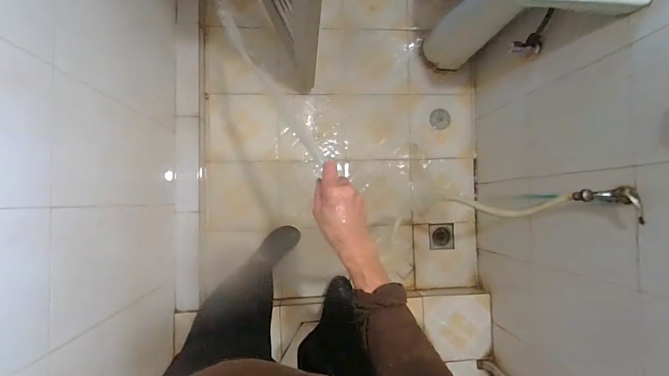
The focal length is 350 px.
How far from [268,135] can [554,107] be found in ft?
2.935

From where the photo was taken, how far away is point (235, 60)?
47.58 inches

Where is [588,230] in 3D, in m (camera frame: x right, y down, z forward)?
(0.615, 0.104, 0.840)

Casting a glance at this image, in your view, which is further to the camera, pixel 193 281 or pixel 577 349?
pixel 193 281

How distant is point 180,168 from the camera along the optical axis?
1.156m

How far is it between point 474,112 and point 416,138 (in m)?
0.235

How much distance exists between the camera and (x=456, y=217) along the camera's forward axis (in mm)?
1289

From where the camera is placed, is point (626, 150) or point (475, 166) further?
point (475, 166)

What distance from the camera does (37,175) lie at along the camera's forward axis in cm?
56.8

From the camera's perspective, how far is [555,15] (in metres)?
0.924

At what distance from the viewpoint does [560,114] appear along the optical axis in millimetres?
943

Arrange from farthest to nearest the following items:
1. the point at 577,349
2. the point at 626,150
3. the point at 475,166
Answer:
the point at 475,166 → the point at 577,349 → the point at 626,150

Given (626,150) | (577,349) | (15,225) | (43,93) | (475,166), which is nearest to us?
(15,225)

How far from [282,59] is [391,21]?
1.499ft

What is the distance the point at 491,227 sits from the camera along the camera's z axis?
1.202 m

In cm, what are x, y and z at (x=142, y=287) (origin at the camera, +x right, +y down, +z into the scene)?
(-52.8, 27.5, 95.6)

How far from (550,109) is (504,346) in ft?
2.531

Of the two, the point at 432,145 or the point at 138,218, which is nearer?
the point at 138,218

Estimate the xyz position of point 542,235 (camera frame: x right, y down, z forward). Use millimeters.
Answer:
(602, 139, 1002)

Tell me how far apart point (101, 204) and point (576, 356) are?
1238 millimetres

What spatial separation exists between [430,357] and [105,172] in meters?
0.787

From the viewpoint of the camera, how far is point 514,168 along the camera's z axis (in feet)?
3.655

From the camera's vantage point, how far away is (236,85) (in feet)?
4.010
